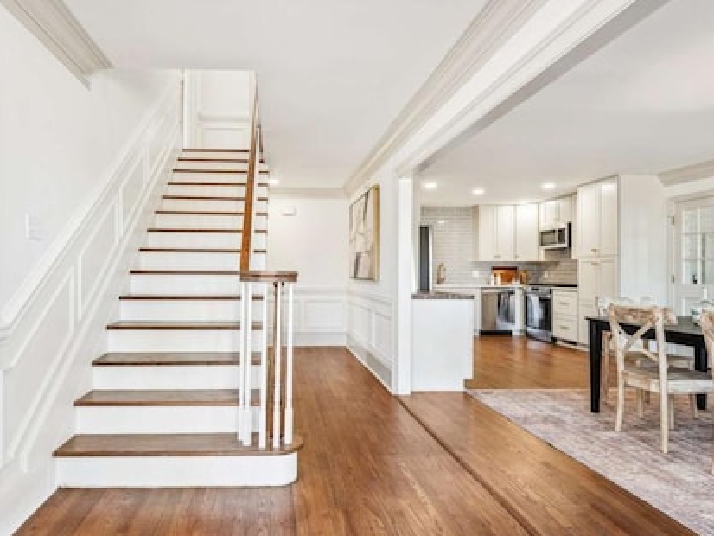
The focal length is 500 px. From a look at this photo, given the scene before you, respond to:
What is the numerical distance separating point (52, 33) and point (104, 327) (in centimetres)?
165

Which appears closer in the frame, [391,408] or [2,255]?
[2,255]

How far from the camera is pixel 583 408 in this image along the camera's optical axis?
4.25 meters

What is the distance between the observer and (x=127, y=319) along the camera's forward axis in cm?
334

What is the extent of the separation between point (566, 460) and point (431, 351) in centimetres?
190

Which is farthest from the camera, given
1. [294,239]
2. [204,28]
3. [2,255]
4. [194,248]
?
[294,239]

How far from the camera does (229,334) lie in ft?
10.3

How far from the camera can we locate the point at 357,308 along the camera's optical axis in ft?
21.3

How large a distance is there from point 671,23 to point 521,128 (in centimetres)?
193

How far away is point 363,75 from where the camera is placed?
11.1 ft

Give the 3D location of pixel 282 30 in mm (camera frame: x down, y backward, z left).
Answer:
(-1256, -2722, 412)

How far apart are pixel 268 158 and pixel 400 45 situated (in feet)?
9.36

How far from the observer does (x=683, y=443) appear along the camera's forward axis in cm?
342

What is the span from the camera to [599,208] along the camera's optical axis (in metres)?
7.52

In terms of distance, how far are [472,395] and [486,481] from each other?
2.04 metres

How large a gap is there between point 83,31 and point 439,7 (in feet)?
6.04

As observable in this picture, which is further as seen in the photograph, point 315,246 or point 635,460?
point 315,246

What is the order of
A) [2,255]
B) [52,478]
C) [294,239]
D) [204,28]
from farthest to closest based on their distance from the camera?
[294,239]
[204,28]
[52,478]
[2,255]

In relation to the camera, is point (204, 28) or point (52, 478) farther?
point (204, 28)

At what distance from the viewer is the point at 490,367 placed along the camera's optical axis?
617 cm

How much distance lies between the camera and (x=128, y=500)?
7.23 ft

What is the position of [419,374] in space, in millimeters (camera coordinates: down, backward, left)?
(1010, -4813, -554)

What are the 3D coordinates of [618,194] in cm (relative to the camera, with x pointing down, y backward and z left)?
(-92, -713, -330)
